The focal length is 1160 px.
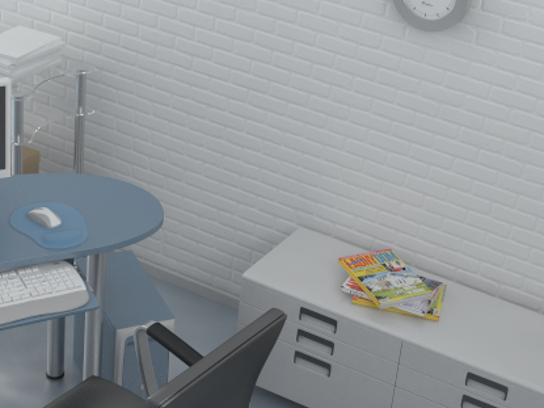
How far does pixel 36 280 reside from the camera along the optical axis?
3.51 m

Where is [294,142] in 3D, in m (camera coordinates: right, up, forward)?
(0.08, 0.23, 4.31)

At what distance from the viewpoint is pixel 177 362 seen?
173 inches

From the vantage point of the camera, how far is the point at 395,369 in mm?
3876

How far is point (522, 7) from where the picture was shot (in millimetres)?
3643

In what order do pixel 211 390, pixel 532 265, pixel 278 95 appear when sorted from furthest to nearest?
1. pixel 278 95
2. pixel 532 265
3. pixel 211 390

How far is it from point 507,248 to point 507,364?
467mm

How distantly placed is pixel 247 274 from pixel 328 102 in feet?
2.21

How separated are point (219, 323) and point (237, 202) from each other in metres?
0.48

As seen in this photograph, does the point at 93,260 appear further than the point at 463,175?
No

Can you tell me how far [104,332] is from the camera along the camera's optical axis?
3957mm

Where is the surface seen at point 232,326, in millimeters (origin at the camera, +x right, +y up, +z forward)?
(-148, -472, 4630)

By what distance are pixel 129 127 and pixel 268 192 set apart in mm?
649

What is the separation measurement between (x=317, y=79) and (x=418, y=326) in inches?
37.5

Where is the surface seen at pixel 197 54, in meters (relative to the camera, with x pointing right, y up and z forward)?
(-0.28, 0.56, 4.39)

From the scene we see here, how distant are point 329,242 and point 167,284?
0.86m

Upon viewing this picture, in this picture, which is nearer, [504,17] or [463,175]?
[504,17]

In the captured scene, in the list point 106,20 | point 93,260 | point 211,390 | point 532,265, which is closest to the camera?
point 211,390

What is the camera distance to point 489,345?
3799 millimetres

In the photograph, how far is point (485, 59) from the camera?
3781 mm

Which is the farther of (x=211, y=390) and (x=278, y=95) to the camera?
(x=278, y=95)

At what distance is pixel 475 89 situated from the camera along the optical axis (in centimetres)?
384

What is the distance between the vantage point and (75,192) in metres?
3.89
